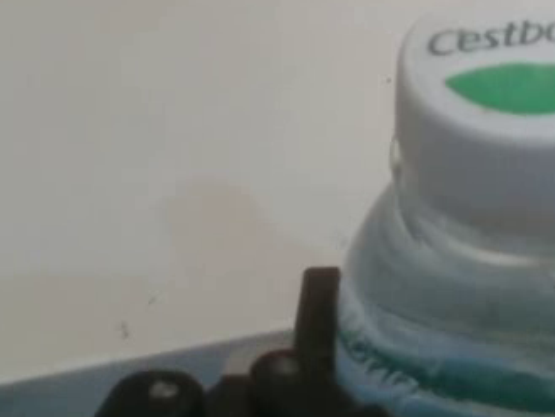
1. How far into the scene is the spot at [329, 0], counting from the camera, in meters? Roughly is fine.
0.44
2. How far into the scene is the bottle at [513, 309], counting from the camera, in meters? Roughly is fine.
0.16
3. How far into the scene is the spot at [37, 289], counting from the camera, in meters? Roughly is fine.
0.35
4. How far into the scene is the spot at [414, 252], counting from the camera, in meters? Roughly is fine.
0.16
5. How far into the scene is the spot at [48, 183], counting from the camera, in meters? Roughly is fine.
0.38
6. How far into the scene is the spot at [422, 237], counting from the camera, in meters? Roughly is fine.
0.16
